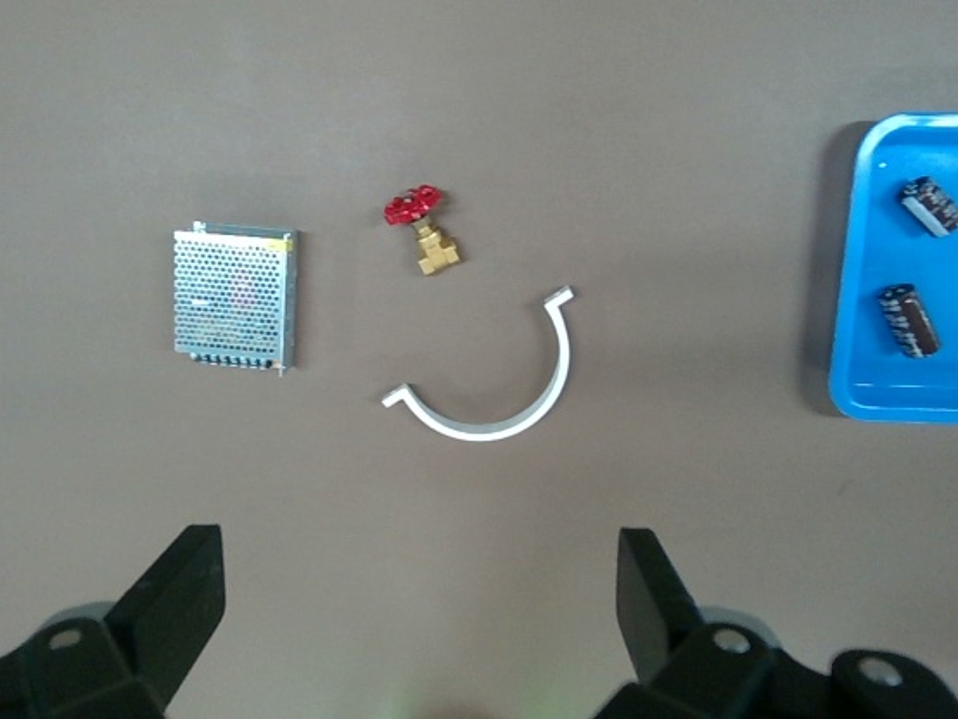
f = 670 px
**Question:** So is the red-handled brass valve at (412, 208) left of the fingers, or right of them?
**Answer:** left

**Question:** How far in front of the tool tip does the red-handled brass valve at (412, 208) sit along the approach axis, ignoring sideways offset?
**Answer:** 41.4 cm

